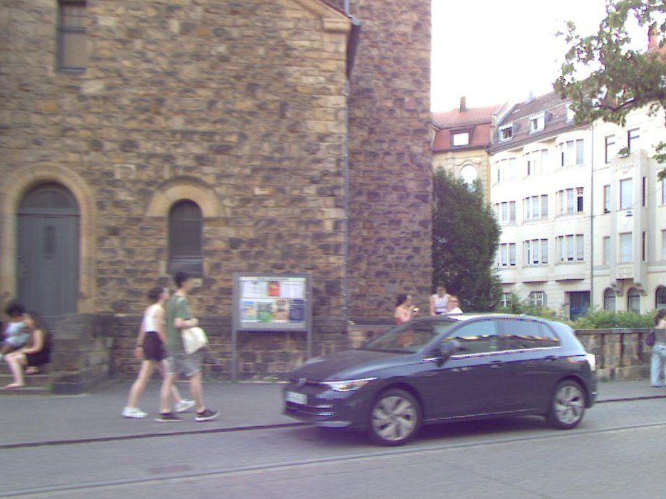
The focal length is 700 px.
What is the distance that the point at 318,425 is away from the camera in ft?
27.9

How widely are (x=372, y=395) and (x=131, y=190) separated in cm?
785

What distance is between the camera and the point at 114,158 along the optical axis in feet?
44.9

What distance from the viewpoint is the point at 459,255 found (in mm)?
20612

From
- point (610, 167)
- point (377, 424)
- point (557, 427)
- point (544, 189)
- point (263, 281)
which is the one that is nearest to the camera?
point (377, 424)

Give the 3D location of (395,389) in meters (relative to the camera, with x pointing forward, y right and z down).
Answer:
(7.73, 0.71, 1.51)

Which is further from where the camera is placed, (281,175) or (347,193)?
(347,193)

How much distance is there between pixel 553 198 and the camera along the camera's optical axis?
181 feet

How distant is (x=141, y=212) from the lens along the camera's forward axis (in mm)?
13586

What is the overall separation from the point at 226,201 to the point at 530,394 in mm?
7301

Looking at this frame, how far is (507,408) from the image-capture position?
841cm

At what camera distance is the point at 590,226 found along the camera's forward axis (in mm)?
52263

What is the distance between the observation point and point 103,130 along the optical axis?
1371cm

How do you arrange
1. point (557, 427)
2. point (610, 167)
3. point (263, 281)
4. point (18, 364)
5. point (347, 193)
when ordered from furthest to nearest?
point (610, 167) > point (347, 193) > point (263, 281) > point (18, 364) > point (557, 427)

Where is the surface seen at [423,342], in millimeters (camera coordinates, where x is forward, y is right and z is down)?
(8086, 1056, 1035)

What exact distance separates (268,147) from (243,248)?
1946 mm

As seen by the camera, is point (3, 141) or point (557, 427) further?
point (3, 141)

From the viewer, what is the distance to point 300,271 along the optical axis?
13.3 m

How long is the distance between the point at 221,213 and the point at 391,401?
6.94 m

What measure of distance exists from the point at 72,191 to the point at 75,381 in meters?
3.97

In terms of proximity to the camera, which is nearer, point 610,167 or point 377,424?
point 377,424

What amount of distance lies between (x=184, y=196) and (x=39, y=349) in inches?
157

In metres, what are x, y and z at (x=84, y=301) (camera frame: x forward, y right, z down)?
(13.46, -4.69, 0.96)
